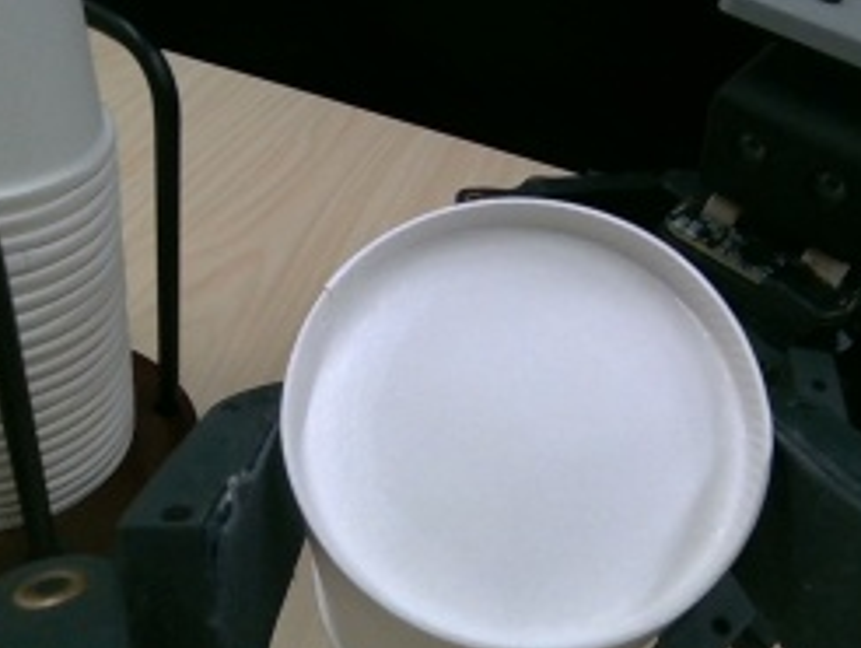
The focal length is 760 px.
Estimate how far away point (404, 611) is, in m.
0.074
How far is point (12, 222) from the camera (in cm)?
15.3
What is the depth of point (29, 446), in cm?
17.0
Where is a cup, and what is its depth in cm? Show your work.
Position in the image: (526, 425)
Edges: (332, 281), (671, 621)
Size in pixels = √((671 − 332)² + (621 − 281)²) = 480 px
Physical size ≈ 5.1 cm
Distance = focal length × physical size / size in pixels = 760 × 5.1 / 480 = 8.1 cm
